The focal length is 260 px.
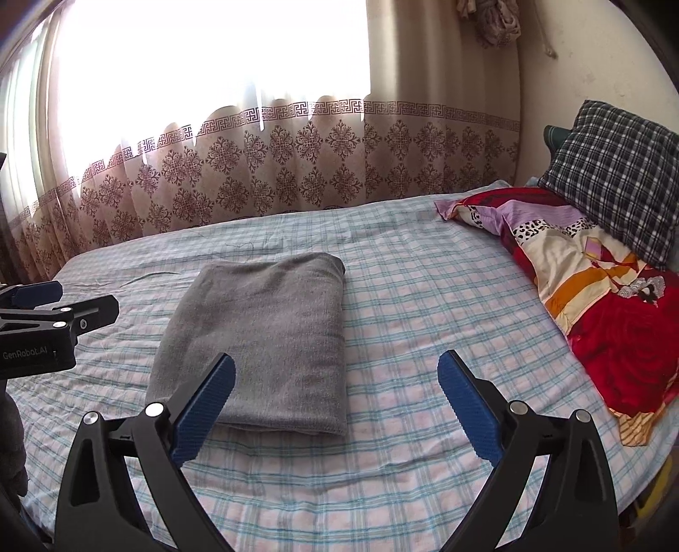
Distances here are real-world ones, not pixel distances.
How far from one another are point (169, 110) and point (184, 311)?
79.9 cm

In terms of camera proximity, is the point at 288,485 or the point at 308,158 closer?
the point at 288,485

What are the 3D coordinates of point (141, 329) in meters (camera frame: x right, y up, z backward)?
(-0.351, -0.088, -0.368)

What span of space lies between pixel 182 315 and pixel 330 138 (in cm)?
75.9

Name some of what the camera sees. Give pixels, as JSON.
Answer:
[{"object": "red patterned quilt", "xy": [594, 311]}, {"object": "checked pillow", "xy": [615, 179]}]

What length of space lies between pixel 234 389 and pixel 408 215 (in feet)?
1.692

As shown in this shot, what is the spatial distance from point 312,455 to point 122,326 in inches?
17.01

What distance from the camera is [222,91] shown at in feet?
2.122

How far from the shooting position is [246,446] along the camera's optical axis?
0.225 meters

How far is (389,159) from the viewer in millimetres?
862

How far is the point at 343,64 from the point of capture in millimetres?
663

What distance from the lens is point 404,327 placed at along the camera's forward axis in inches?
13.52

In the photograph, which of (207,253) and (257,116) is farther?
(257,116)

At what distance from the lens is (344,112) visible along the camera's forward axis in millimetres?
730

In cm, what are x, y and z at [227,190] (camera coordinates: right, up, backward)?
(-40.5, 33.5, -87.4)

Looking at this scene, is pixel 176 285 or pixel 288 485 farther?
pixel 176 285

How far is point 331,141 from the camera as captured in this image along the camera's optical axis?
2.671 feet

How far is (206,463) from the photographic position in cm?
20.4
